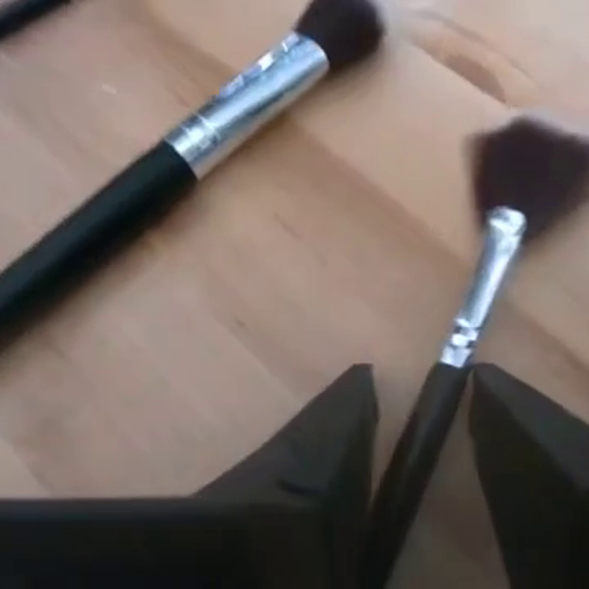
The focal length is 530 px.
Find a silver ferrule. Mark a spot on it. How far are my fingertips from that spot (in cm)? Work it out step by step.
Where the fingertips would meet: at (426, 388), depth ≈ 10.9 cm
Silver ferrule: at (287, 72), depth ≈ 10.4 cm
Forward = object depth - fingertip depth = 10.4 - 10.9 = -0.5 cm
Right of the fingertips ≈ -2.8 cm
Down from the fingertips ≈ -6.3 cm
Total distance = √(forward² + right² + down²) = √((-0.5)² + (-2.8)² + (-6.3)²) = 6.9 cm
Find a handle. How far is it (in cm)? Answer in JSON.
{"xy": [148, 187], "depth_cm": 9.6}
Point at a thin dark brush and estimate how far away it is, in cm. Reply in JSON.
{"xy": [540, 166], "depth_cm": 10.3}
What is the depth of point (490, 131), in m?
0.106
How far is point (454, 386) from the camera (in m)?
0.086
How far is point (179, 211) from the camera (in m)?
0.098
